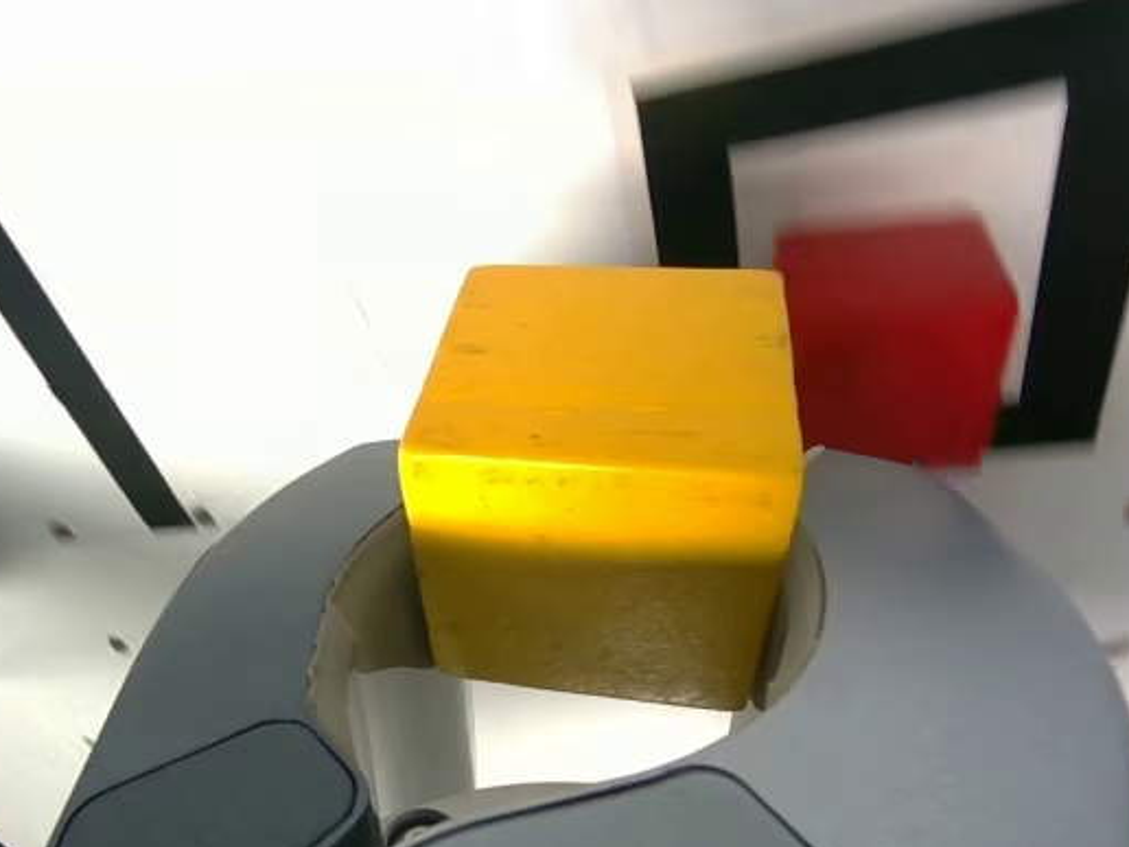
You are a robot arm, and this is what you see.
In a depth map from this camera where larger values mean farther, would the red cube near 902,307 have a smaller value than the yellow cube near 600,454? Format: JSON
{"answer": "no"}

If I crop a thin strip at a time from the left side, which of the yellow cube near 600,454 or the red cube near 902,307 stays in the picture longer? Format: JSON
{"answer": "the red cube"}

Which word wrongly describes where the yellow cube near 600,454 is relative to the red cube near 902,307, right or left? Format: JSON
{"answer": "right"}

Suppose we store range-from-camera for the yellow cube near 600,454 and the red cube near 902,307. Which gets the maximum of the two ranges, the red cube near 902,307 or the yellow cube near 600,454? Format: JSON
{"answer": "the red cube"}

